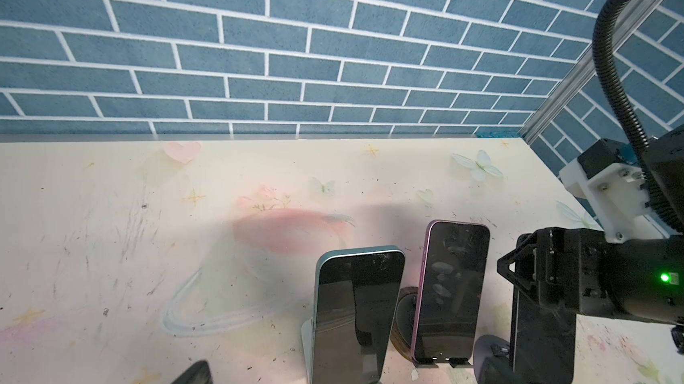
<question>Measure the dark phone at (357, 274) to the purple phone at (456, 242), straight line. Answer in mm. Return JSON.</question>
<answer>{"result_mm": 133}</answer>
